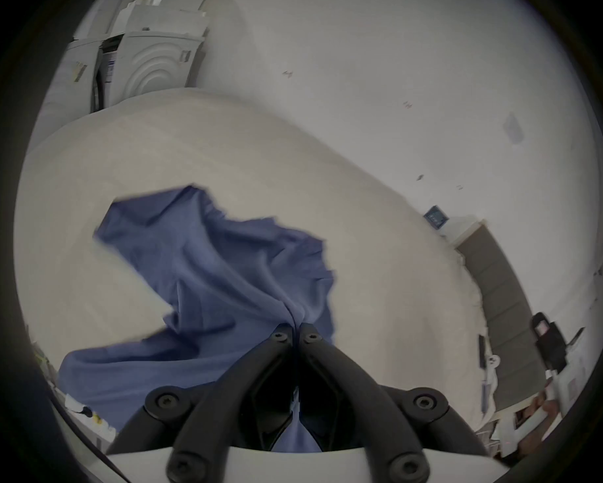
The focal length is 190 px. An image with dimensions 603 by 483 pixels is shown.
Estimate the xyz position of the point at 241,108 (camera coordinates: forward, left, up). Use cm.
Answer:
(71.1, 28.2, 63.4)

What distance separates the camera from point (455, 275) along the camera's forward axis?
0.723 meters

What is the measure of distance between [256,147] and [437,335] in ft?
2.465

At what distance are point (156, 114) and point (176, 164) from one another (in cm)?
34.5

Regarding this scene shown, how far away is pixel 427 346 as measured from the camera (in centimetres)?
34.9

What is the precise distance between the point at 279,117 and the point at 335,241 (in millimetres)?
929

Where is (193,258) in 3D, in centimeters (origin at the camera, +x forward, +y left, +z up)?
(20.7, 13.6, -2.1)

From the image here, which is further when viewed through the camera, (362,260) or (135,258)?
(362,260)

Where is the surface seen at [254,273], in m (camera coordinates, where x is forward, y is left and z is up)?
(0.245, 0.064, -0.043)

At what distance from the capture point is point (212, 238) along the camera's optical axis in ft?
0.817

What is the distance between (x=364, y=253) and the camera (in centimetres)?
42.8

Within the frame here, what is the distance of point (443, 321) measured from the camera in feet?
1.446

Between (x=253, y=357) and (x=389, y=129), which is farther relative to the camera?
(x=389, y=129)

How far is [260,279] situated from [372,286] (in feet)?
0.817

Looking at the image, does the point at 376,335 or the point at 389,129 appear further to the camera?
the point at 389,129

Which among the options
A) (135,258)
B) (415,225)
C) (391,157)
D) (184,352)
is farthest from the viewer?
(391,157)

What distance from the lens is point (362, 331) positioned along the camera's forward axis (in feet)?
0.956

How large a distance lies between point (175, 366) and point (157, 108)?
2.505ft

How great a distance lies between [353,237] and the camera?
1.460ft

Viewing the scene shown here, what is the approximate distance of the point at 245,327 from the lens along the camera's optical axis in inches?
7.67

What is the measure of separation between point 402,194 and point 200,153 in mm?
1124

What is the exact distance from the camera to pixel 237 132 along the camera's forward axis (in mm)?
513

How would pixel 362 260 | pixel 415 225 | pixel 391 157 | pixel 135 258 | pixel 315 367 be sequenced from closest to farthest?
pixel 315 367, pixel 135 258, pixel 362 260, pixel 415 225, pixel 391 157
